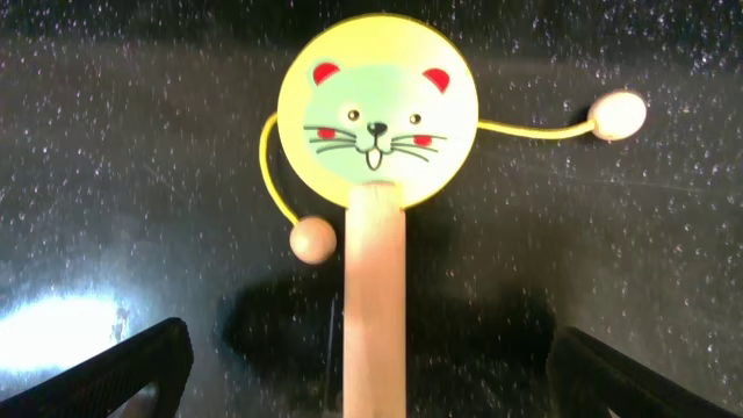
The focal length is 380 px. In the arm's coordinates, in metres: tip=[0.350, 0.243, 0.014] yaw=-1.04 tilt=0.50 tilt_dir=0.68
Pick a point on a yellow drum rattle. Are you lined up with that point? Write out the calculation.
Yellow drum rattle: pixel (380, 122)
Spot straight below the gripper: (370, 329)
Gap right in the image ≈ 0.002 m
Gap up in the image ≈ 0.053 m
Image right, in the arm's axes = (cos(yaw), sin(yaw)) = (cos(-1.04), sin(-1.04)) = (0.506, -0.862)
Image up, in the arm's axes = (-sin(yaw), cos(yaw)) = (0.862, 0.506)
Move = gap right × image right + gap up × image up = 0.002 × (0.506, -0.862) + 0.053 × (0.862, 0.506) = (0.047, 0.025) m
Target = tip + move = (0.350, 0.243) + (0.047, 0.025) = (0.397, 0.268) m
Length of the move = √(0.047² + 0.025²) = 0.053 m
Lined up (within 0.02 m)? 0.053 ≥ 0.02, so no
